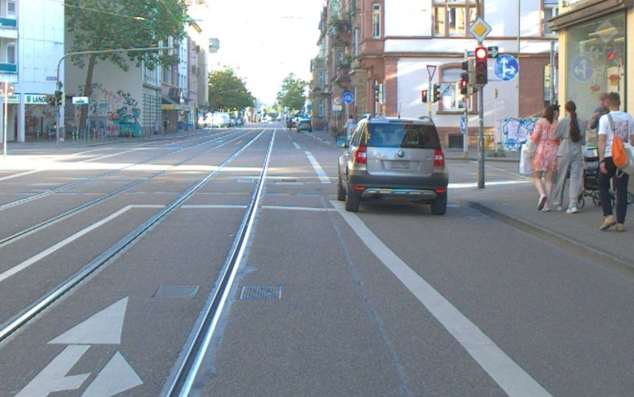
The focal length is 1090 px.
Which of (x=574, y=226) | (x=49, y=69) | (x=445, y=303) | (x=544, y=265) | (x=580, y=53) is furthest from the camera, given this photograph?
(x=49, y=69)

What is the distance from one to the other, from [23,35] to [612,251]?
65755 mm

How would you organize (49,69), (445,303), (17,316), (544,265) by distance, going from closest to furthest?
1. (17,316)
2. (445,303)
3. (544,265)
4. (49,69)

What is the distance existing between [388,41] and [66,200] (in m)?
39.0

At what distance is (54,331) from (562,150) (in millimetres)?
11767

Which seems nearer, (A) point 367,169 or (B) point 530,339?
(B) point 530,339

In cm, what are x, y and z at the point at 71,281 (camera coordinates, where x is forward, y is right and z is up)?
(1005, -224, -72)

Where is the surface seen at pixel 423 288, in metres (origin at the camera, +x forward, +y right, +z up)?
(10.00, 0.97, -0.78)

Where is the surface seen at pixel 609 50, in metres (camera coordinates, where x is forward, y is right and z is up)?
(23.20, 6.27, 3.02)

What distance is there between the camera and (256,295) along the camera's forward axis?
9.44m

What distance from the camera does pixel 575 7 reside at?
22.1m

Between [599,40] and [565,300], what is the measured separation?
55.1ft

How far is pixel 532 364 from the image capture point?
6.98 metres

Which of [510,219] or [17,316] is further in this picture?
[510,219]

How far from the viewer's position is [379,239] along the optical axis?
1457cm

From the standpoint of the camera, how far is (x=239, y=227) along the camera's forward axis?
50.9 ft

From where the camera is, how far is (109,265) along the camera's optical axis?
435 inches

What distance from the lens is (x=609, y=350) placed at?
738 centimetres

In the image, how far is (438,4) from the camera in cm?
6326

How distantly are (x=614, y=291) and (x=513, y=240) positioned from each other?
512cm

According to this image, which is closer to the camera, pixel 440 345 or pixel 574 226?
pixel 440 345

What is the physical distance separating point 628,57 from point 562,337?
12.2 meters

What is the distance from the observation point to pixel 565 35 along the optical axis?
2312 centimetres
